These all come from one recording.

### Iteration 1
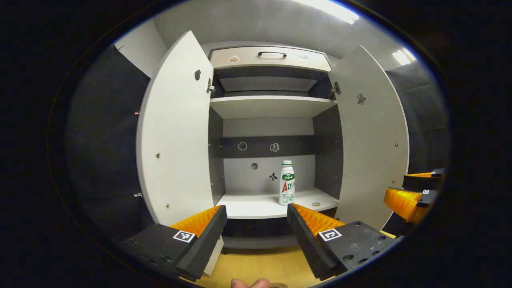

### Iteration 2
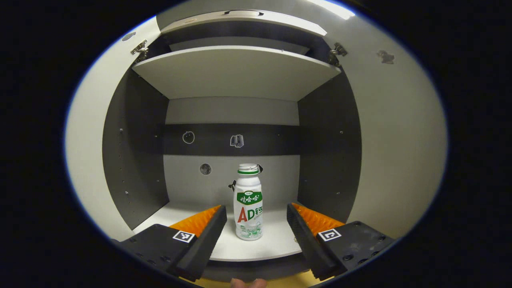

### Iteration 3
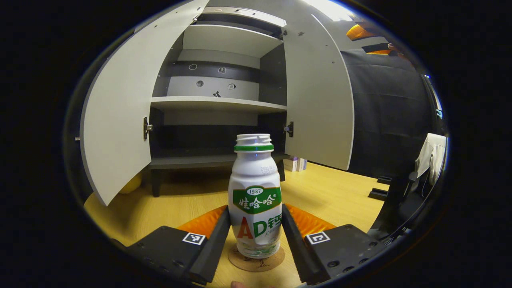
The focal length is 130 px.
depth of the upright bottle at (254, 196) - 4.2 in
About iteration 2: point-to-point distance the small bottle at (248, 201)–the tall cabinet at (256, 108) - 14.5 in
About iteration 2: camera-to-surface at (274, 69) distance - 10.3 in
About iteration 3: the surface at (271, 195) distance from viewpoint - 4.4 in
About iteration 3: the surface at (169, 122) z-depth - 19.0 in
